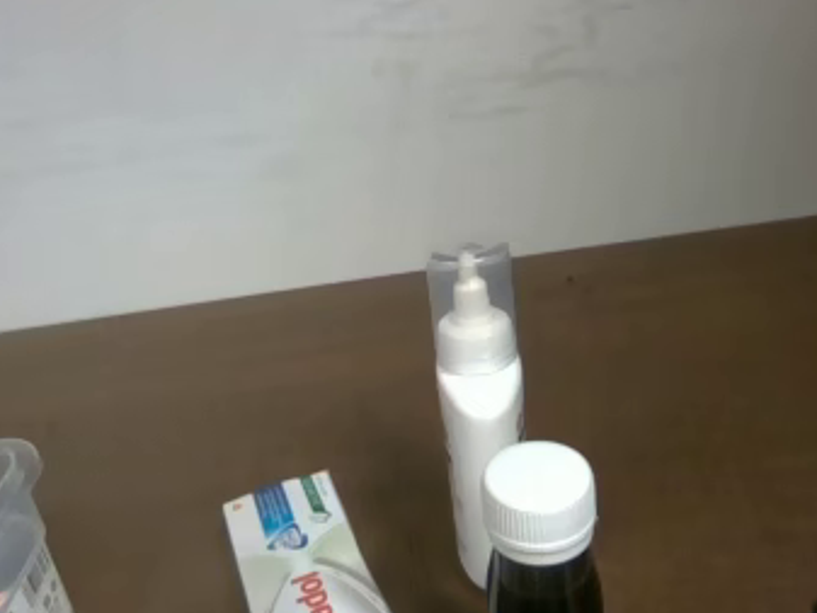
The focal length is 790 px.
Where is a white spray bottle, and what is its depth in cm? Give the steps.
Location: (473, 420)
Edge pixels: (442, 420), (522, 413)
Apparent size = sqrt((522 - 442)^2 + (420 - 413)^2) = 80 px
Physical size: about 2.9 cm
Distance = focal length * physical size / apparent size = 790 * 2.9 / 80 = 28.6 cm
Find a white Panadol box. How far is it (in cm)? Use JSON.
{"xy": [318, 606], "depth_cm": 29.9}
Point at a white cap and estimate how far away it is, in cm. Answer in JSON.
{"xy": [541, 500], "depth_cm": 20.4}
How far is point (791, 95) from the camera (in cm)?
55.9
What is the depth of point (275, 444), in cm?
44.6
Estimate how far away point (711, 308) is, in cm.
50.2
